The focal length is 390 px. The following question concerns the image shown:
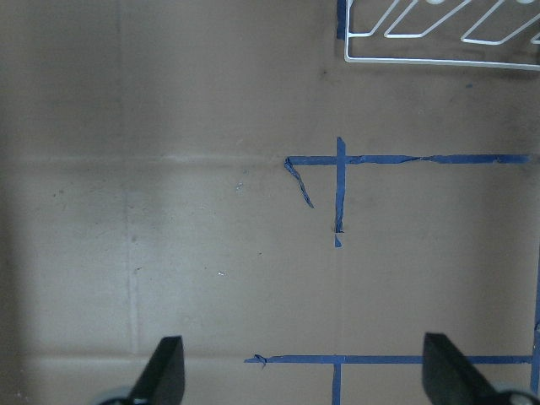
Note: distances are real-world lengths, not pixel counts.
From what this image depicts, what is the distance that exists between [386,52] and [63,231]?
16.91 inches

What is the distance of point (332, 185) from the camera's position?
0.457m

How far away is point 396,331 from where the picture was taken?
472 millimetres

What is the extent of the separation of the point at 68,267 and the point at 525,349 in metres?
0.559

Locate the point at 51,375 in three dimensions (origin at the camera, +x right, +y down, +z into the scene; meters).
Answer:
(-0.275, 0.216, 0.488)

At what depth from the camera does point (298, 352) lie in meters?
0.477

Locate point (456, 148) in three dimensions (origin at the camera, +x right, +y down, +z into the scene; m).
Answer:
(0.211, -0.062, 0.449)

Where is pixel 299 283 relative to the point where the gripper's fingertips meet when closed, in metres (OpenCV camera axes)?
(0.022, 0.039, 0.309)

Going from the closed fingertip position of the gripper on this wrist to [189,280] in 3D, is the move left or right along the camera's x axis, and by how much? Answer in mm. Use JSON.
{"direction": "left", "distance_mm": 111}

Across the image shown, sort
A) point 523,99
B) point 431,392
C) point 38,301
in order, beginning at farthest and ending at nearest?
1. point 38,301
2. point 523,99
3. point 431,392

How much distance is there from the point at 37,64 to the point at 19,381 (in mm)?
390

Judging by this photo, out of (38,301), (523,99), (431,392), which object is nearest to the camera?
(431,392)

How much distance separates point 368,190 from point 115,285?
32.3 centimetres

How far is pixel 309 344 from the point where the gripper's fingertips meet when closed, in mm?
338

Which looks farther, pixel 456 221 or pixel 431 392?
pixel 456 221

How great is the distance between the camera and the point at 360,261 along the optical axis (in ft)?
1.524

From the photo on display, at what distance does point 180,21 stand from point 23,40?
7.27 inches

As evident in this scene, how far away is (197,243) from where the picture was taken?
467 millimetres

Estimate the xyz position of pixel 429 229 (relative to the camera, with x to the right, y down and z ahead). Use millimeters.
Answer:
(184, 31, 459)

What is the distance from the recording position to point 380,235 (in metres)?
0.461

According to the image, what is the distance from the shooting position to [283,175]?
0.457 m

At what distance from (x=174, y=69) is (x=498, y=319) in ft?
1.577

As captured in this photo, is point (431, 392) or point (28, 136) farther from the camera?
point (28, 136)

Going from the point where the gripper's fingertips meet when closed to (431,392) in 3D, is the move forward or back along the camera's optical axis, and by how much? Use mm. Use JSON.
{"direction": "back", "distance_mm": 22}

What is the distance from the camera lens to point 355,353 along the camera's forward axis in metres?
0.476

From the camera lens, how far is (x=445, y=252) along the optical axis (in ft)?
1.513
